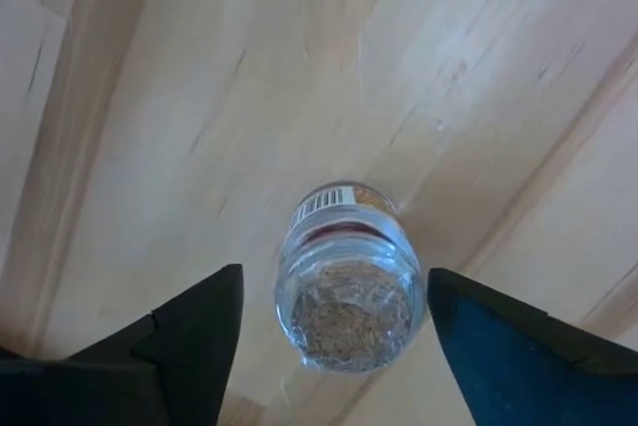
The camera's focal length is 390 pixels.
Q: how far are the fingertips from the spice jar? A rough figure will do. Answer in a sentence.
From the end effector fingertips to the spice jar it is 2cm.
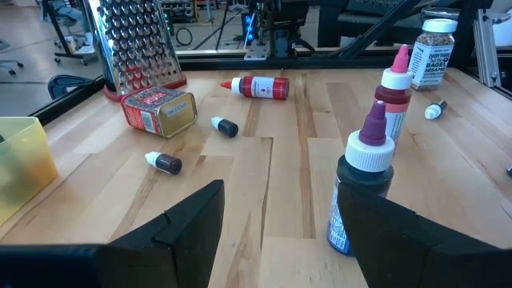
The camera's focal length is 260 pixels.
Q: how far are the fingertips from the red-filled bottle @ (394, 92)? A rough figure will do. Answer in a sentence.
From the end effector fingertips to the red-filled bottle @ (394, 92) it is 21cm.
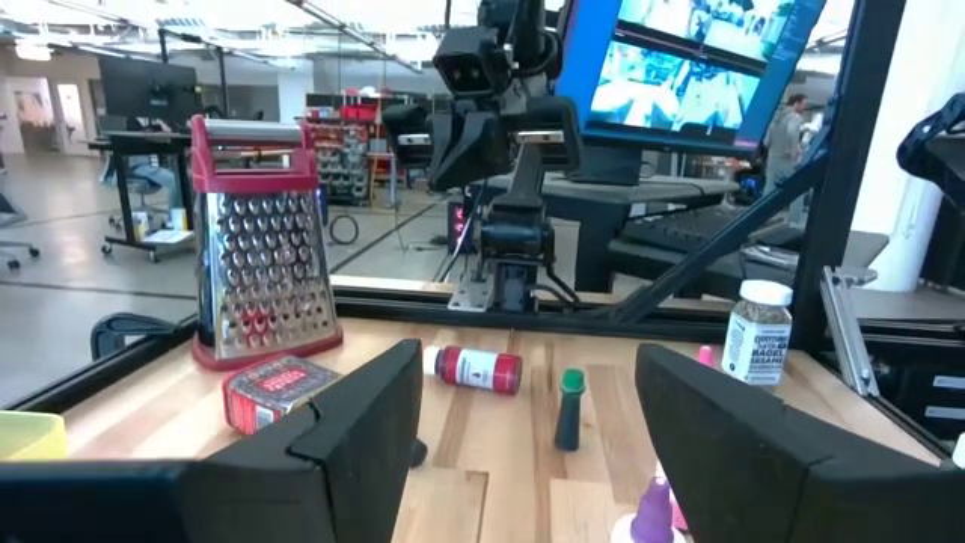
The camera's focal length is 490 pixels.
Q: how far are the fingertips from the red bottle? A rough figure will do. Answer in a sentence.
From the end effector fingertips to the red bottle it is 36cm.
